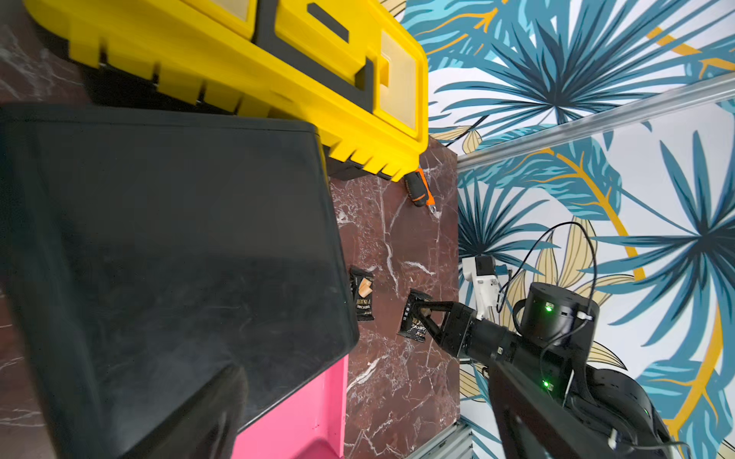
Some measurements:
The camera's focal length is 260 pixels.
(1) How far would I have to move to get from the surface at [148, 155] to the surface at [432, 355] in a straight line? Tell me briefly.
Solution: 657 mm or so.
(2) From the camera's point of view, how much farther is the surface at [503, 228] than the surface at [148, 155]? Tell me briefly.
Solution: 588 mm.
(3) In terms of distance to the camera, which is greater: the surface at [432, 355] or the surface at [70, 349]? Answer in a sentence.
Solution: It would be the surface at [432, 355].
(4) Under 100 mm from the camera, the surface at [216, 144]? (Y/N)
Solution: N
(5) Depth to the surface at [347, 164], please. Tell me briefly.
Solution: 321 mm.
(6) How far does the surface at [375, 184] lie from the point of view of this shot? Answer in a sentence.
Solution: It's about 539 mm away.
